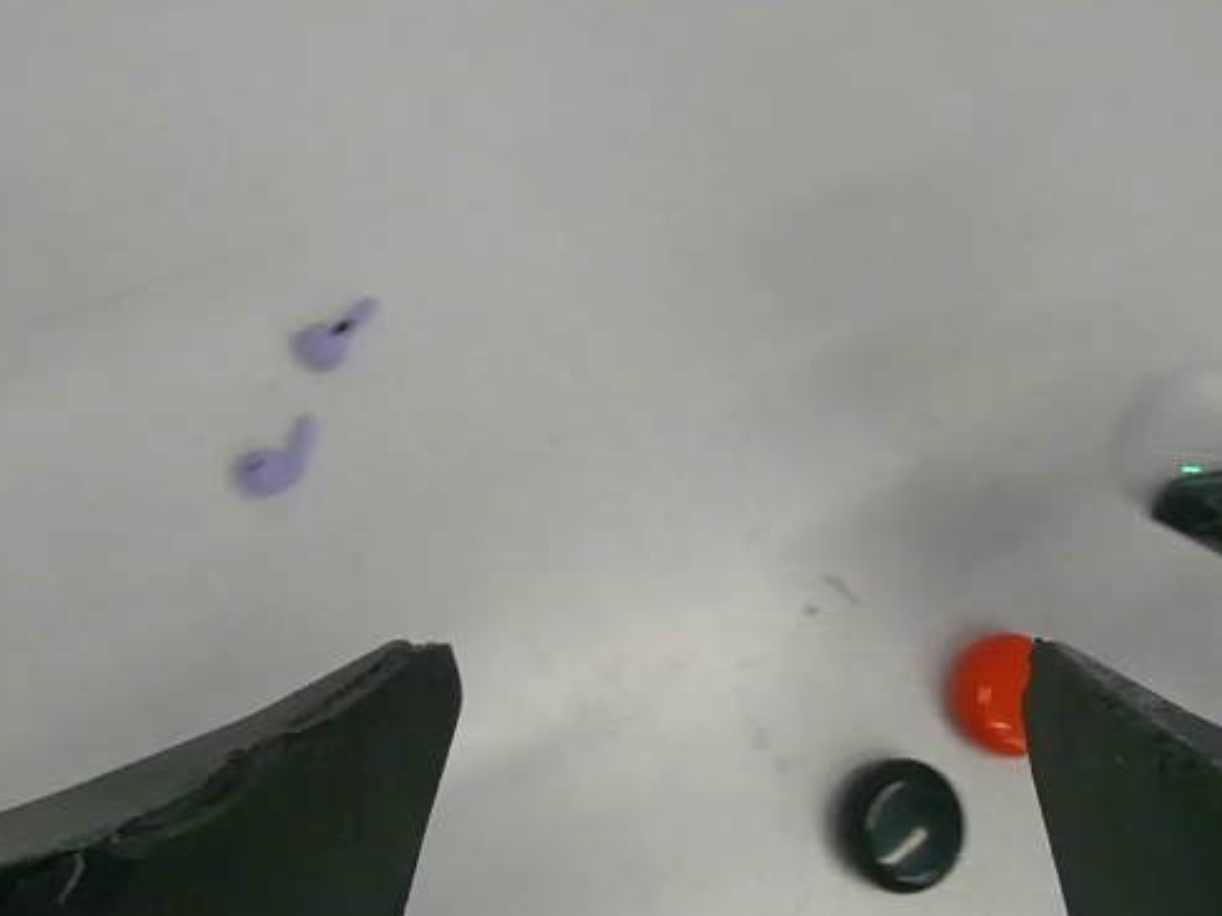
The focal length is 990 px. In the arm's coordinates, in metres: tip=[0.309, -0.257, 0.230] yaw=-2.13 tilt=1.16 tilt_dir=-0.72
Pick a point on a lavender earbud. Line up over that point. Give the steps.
Lavender earbud: at (264, 470)
Going straight down, the gripper lands at: (536, 739)
Error right in the image ≈ -0.095 m
Error up in the image ≈ 0.083 m
Image right, in the arm's axes = (cos(yaw), sin(yaw)) = (cos(-2.13), sin(-2.13)) = (-0.531, -0.848)
Image up, in the arm's axes = (-sin(yaw), cos(yaw)) = (0.848, -0.531)
Move = error right · image right + error up · image up = -0.095 · (-0.531, -0.848) + 0.083 · (0.848, -0.531) = (0.121, 0.036) m
New position = tip + move = (0.309, -0.257) + (0.121, 0.036) = (0.430, -0.221) m
Length of the move = √(0.121² + 0.036²) = 0.126 m
Lined up to begin with (within 0.02 m)? 0.126 ≥ 0.02, so no
